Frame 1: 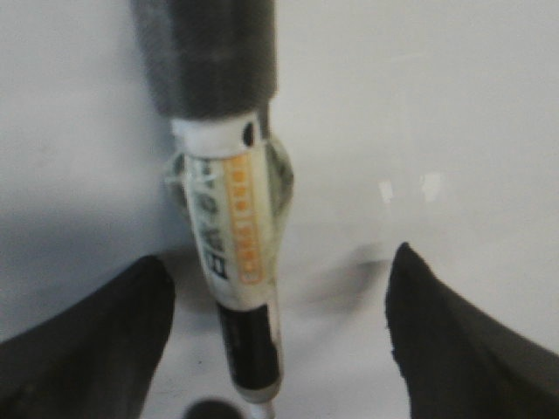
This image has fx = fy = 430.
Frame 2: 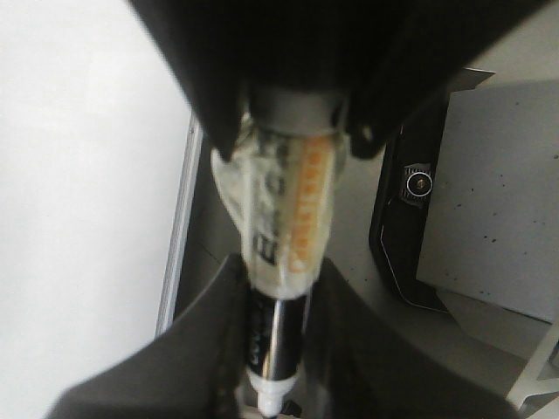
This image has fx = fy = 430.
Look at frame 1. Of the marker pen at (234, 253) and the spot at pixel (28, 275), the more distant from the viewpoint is the spot at pixel (28, 275).
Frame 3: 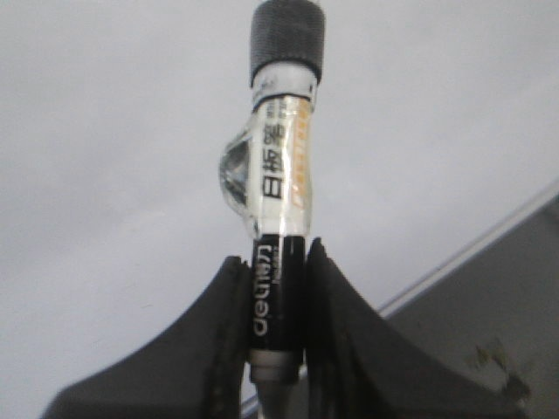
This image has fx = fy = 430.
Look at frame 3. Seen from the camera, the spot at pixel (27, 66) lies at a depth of 260 mm.
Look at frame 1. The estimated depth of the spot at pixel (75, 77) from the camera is 88 mm.
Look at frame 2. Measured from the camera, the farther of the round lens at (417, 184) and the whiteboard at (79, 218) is the round lens.
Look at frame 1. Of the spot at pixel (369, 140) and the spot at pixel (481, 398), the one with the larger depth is the spot at pixel (369, 140).
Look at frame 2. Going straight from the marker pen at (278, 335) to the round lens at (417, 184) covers 792 mm.
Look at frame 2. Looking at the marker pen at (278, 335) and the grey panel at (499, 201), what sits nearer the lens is the marker pen.
